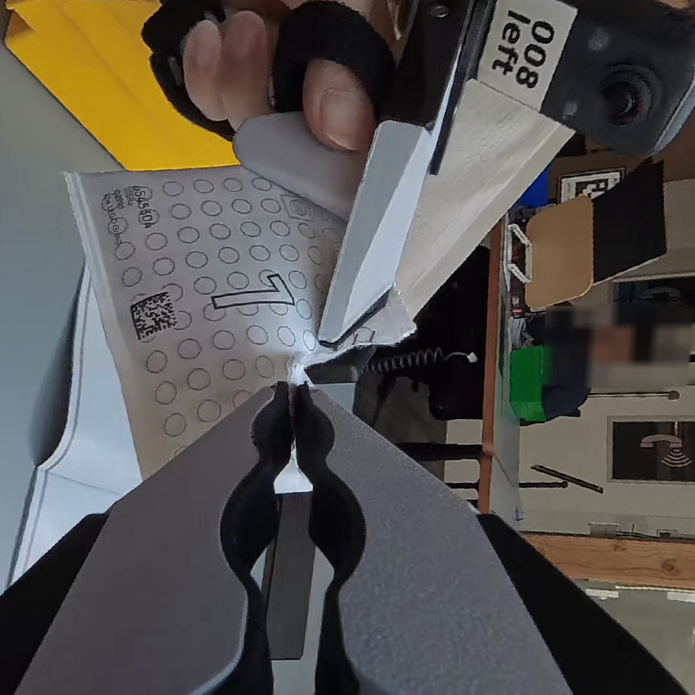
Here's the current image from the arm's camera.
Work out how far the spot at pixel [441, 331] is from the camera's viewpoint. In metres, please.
2.101 m
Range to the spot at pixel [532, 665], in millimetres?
69 mm
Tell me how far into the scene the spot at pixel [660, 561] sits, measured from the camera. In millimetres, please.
2522 mm
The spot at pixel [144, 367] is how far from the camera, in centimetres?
15.5 cm
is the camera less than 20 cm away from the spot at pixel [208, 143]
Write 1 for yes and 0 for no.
0
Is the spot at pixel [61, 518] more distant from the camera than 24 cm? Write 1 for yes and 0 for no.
1
